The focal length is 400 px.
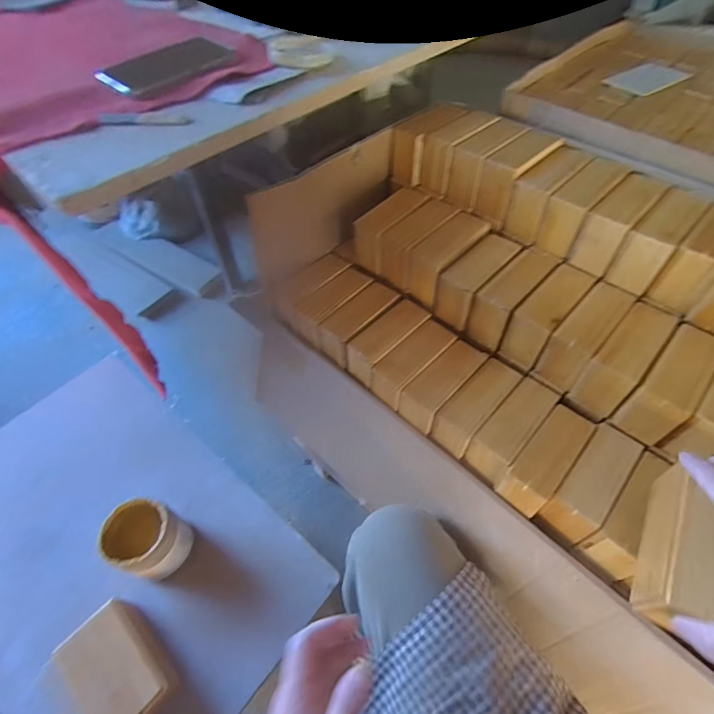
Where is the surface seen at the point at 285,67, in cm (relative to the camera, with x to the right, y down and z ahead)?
(-9.4, -37.8, 51.6)

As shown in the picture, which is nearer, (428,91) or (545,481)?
(545,481)

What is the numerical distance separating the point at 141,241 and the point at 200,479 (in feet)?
4.147

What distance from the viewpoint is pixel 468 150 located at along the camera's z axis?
55.3 cm

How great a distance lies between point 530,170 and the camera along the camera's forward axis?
1.753 ft

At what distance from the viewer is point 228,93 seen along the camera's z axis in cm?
48.6

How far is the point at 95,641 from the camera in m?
0.451

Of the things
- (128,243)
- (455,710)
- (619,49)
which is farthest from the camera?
(128,243)

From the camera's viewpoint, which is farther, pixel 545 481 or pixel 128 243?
pixel 128 243

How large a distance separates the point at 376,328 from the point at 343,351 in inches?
2.26

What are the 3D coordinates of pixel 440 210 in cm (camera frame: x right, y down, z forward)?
(12.6, -22.0, 59.6)

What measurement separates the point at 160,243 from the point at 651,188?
1.581 metres

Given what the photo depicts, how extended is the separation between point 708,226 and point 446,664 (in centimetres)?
56.4

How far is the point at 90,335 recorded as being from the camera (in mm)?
1328

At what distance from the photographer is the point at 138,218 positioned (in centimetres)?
158.6

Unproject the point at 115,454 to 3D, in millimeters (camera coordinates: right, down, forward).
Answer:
(-394, 160, 645)

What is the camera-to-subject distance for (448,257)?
0.536 meters

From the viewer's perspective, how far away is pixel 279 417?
1106 millimetres

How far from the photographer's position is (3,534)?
1.889 feet

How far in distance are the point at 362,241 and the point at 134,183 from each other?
30.7 centimetres

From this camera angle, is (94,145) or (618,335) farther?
(618,335)

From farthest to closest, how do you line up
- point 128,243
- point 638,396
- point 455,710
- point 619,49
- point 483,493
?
1. point 128,243
2. point 619,49
3. point 483,493
4. point 638,396
5. point 455,710

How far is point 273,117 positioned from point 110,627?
618mm
